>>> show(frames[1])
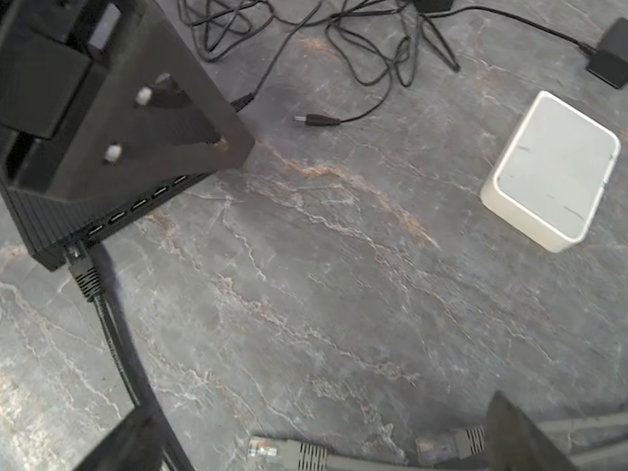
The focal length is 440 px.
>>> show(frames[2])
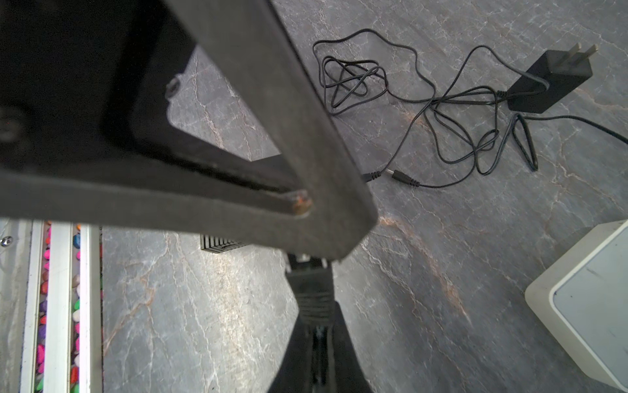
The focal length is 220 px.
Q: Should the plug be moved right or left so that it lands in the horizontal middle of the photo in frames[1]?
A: Right.
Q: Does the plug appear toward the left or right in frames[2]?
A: Right.
